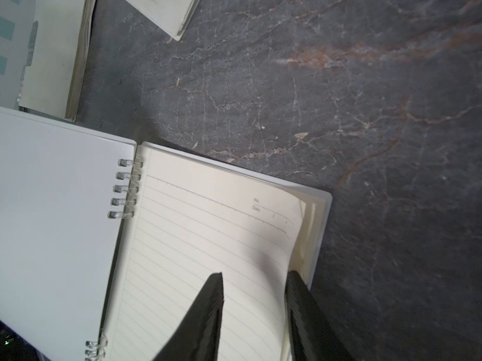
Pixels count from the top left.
**How far off is the lined page from the hand's fingertips? Roughly is fine. Write numbers in words.**
Two inches

**Is the notebook at (60, 178) beyond where the jaws end up after a 2 inches advance along their pointing direction? Answer yes or no.**
Yes

**For the fingers to point straight at the notebook at (60, 178), how much horizontal and vertical travel is needed? Roughly is fine. Write numbers in words.**
Left by six inches, up by zero inches

